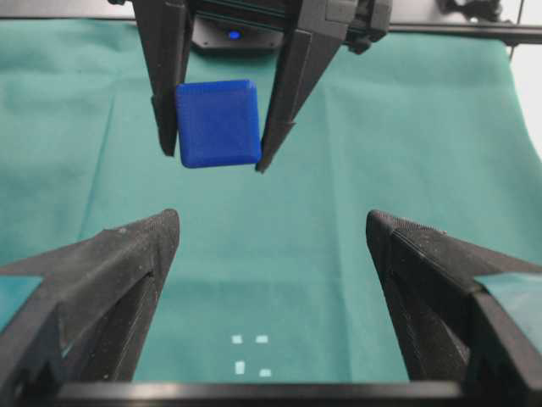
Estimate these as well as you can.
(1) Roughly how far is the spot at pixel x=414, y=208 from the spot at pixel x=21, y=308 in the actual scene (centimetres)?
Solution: 47 centimetres
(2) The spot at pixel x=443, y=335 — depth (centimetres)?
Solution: 13 centimetres
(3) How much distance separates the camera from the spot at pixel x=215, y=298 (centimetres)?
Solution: 46 centimetres
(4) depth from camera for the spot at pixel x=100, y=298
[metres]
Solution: 0.11 metres
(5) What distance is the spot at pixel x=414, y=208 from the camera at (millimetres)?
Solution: 526 millimetres
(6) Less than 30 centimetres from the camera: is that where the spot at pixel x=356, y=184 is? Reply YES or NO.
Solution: NO
